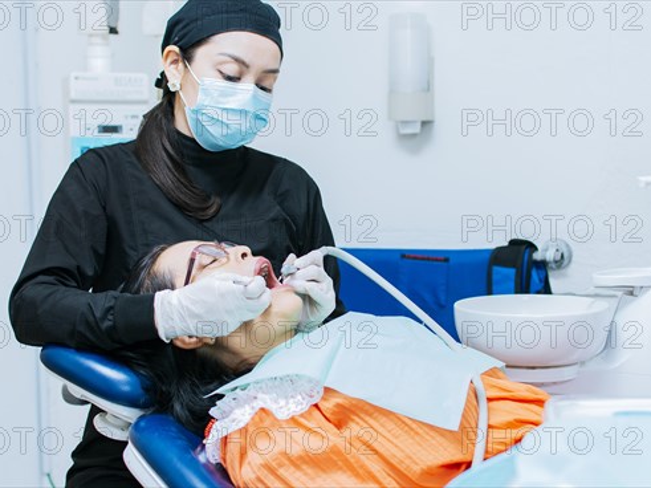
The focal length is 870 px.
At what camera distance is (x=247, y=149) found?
1.93 meters

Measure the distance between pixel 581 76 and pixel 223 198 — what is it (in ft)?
3.37

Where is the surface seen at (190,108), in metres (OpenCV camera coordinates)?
(-0.28, -0.28, 1.76)

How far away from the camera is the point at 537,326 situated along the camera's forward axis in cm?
161

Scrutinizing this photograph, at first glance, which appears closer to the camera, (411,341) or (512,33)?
(411,341)

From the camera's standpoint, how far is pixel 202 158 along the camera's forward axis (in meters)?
1.81

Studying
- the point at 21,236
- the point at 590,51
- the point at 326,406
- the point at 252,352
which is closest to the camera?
the point at 326,406

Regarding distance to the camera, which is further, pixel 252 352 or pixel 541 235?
pixel 541 235

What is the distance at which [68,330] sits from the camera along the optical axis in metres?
1.46

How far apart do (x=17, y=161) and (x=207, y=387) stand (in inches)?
54.4

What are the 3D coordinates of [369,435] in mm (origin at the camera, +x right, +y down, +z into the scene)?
(64, 282, 1275)

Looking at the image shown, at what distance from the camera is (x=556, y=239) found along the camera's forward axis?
90.3 inches

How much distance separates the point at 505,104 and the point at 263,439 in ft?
4.56

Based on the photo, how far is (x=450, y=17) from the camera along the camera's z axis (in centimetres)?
238

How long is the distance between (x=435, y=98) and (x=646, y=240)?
2.24 feet

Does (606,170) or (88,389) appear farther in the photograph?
(606,170)

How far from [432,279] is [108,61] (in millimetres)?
1020

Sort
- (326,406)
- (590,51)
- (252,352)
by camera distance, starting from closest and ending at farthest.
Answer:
(326,406) < (252,352) < (590,51)

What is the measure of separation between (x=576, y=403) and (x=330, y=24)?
1.63 meters

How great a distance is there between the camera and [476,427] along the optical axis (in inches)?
52.4

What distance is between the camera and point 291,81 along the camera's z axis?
8.60ft

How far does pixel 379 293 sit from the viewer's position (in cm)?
230

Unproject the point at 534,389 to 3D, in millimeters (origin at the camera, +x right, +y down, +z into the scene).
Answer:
(352, 244, 1458)
